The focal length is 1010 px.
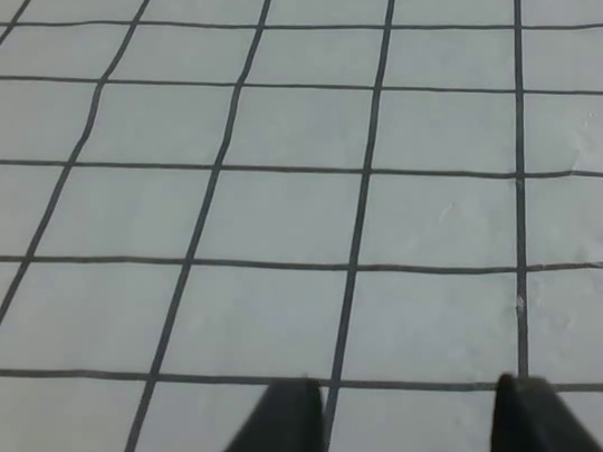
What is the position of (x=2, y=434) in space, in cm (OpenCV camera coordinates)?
(-8.1, 5.7, 28.3)

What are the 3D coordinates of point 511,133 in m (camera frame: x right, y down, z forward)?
(0.072, -0.032, 0.342)

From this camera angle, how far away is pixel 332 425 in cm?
27.3

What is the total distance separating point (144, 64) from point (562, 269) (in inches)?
7.23

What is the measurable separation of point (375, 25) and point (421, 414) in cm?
17.8

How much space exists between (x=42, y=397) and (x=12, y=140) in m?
0.12

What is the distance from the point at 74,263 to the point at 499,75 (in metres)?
0.16

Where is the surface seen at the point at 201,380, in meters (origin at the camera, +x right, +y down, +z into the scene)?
(-0.028, 0.043, 0.288)

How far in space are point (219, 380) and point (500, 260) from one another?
0.300 ft

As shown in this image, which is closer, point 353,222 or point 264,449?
point 264,449

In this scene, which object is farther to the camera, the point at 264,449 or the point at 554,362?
the point at 554,362

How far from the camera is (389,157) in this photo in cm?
34.1

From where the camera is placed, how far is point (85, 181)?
34.9cm

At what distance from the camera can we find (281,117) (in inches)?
14.25

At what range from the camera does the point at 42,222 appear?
338 mm

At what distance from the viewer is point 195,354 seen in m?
0.29

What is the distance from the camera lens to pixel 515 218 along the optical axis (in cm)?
31.6

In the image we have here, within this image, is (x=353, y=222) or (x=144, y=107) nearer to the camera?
(x=353, y=222)

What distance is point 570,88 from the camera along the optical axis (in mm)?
355

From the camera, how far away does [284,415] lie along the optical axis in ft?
0.34

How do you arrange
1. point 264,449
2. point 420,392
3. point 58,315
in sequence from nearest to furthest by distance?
point 264,449 → point 420,392 → point 58,315

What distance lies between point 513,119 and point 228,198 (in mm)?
102

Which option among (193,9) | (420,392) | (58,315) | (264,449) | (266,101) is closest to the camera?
(264,449)
